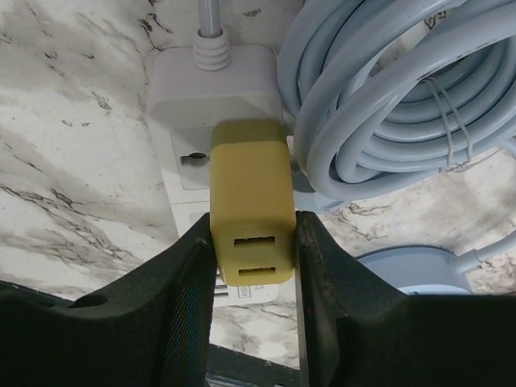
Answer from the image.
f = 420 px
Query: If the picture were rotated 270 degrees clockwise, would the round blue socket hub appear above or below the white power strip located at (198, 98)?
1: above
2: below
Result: 1
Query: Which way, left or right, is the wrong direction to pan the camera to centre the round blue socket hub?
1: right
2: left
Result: 2
